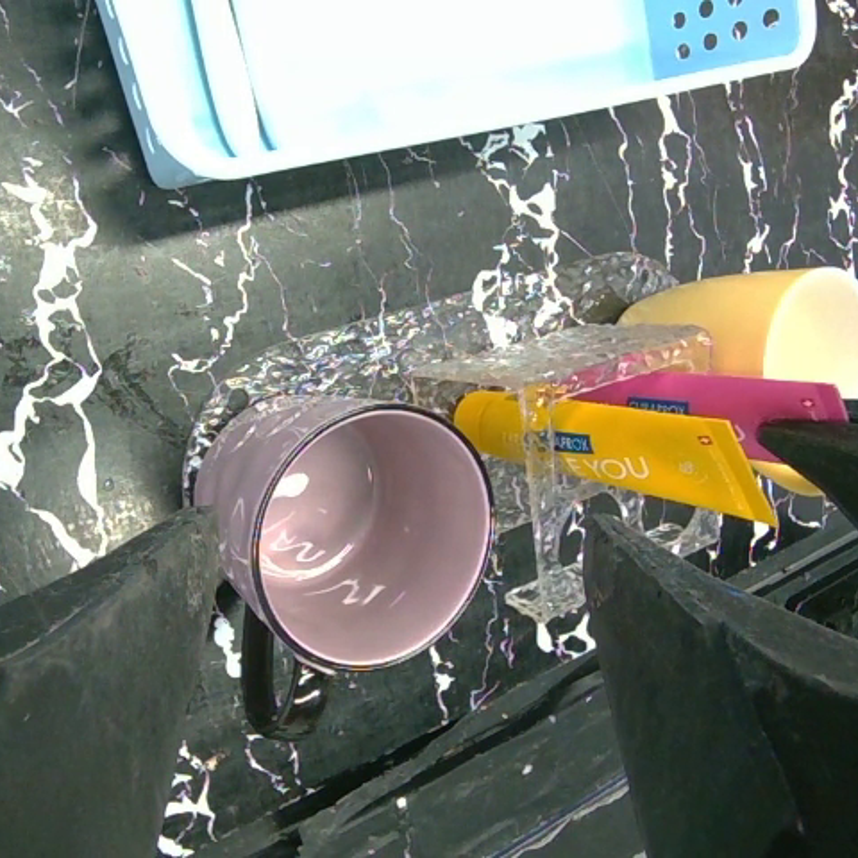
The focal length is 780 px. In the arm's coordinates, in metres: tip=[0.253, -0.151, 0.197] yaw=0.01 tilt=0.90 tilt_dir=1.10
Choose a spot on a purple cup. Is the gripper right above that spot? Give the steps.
Purple cup: at (342, 481)
Where the gripper would land: (172, 439)
Error right in the image ≈ 0.064 m
Error up in the image ≈ -0.019 m
Image right, in the arm's axes = (cos(yaw), sin(yaw)) = (cos(0.01), sin(0.01)) = (1.000, 0.010)
Image up, in the arm's axes = (-sin(yaw), cos(yaw)) = (-0.010, 1.000)
Move = error right · image right + error up · image up = 0.064 · (1.000, 0.010) + (-0.019) · (-0.010, 1.000) = (0.064, -0.018) m
New position = tip + move = (0.253, -0.151) + (0.064, -0.018) = (0.317, -0.169) m
Length of the move = √(0.064² + (-0.018)²) = 0.066 m
Lined up (within 0.02 m)? 0.066 ≥ 0.02, so no
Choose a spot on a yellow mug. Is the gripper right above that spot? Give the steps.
Yellow mug: at (789, 320)
Where the gripper would land: (172, 439)
Error right in the image ≈ 0.229 m
Error up in the image ≈ 0.049 m
Image right, in the arm's axes = (cos(yaw), sin(yaw)) = (cos(0.01), sin(0.01)) = (1.000, 0.010)
Image up, in the arm's axes = (-sin(yaw), cos(yaw)) = (-0.010, 1.000)
Move = error right · image right + error up · image up = 0.229 · (1.000, 0.010) + 0.049 · (-0.010, 1.000) = (0.229, 0.051) m
New position = tip + move = (0.253, -0.151) + (0.229, 0.051) = (0.482, -0.100) m
Length of the move = √(0.229² + 0.051²) = 0.235 m
Lined up (within 0.02 m)? 0.235 ≥ 0.02, so no
